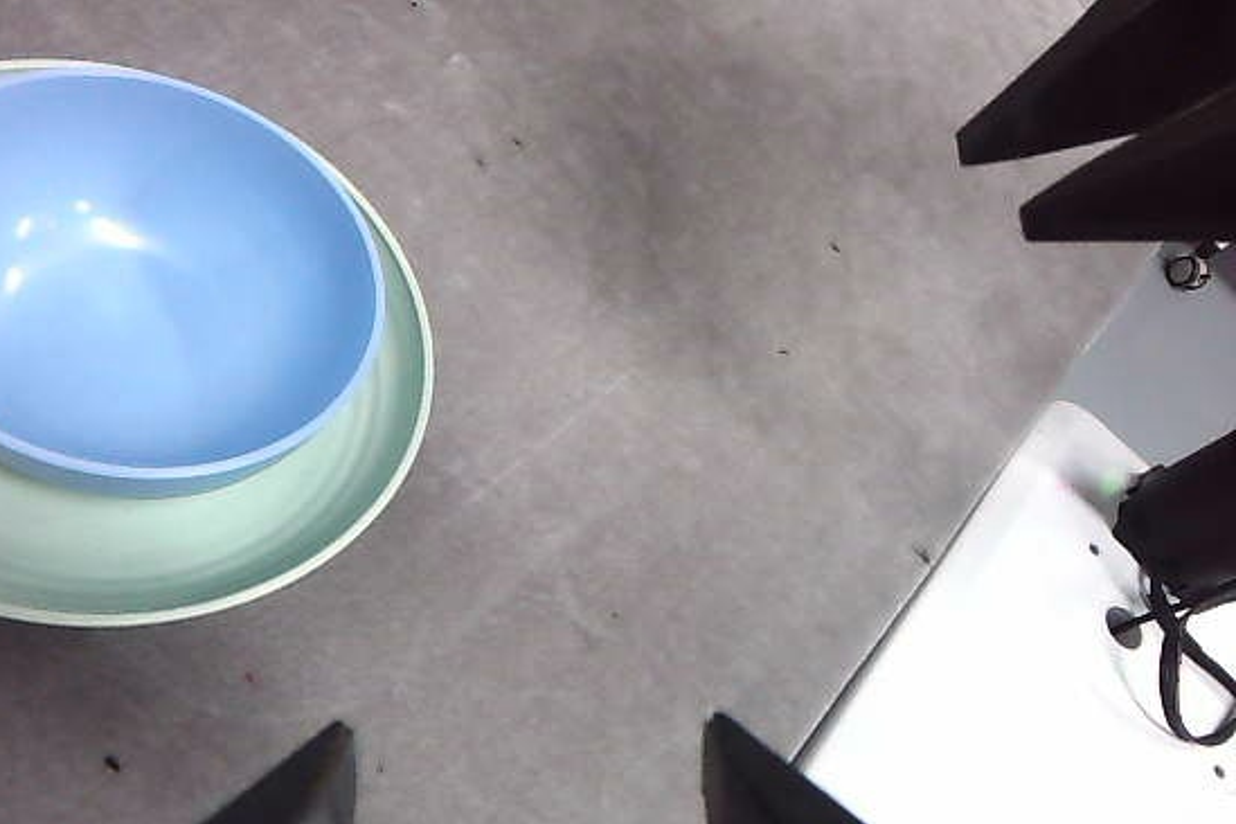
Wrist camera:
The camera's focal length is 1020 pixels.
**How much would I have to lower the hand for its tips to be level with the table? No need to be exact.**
19 cm

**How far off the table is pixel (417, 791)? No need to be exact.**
0 cm

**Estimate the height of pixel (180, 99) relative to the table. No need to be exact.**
5 cm

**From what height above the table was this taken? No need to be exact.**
31 cm

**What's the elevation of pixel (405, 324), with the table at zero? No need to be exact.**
2 cm

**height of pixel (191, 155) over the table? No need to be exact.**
3 cm

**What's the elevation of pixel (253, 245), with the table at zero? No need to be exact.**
2 cm

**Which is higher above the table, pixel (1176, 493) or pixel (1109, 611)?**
pixel (1176, 493)

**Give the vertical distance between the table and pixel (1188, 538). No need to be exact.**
2 cm

